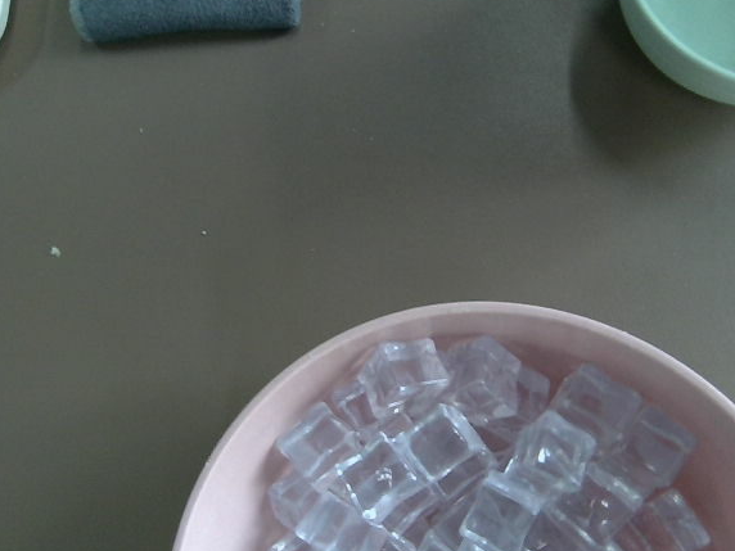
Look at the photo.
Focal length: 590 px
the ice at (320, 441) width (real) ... 2.4 cm
